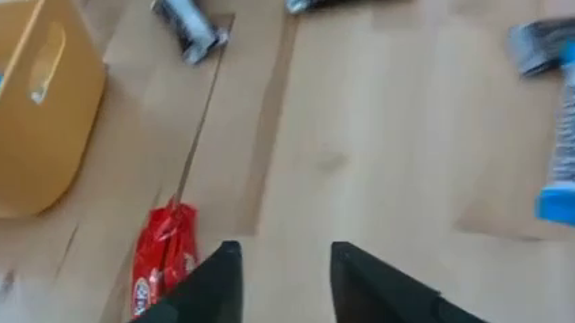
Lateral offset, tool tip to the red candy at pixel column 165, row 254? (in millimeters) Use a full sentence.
Lining my fingers up with the red candy at pixel column 165, row 254 takes a sideways move of 48 millimeters left.
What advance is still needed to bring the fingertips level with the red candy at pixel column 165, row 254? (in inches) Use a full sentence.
For the fingertips to be even with the red candy at pixel column 165, row 254, the arm must advance 3.2 inches.
